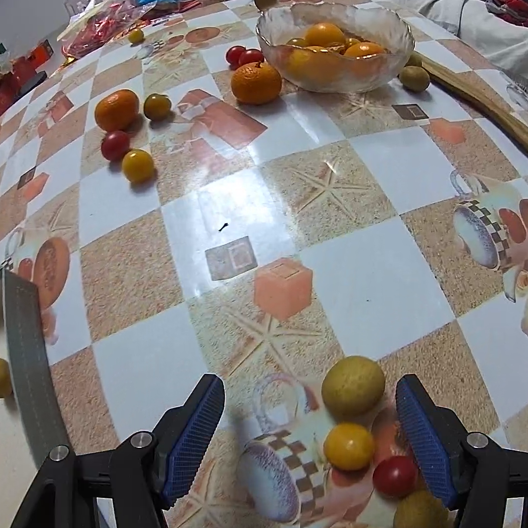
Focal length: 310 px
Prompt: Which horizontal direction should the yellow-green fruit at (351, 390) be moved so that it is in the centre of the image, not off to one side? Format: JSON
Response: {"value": "left"}

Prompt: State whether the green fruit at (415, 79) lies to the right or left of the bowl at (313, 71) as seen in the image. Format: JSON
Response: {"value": "right"}

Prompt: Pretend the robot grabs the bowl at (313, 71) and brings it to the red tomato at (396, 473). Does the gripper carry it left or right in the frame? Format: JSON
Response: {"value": "right"}

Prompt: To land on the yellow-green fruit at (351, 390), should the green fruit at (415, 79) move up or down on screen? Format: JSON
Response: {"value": "down"}

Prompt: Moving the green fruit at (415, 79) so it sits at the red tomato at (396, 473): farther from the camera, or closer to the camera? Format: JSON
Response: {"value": "closer"}

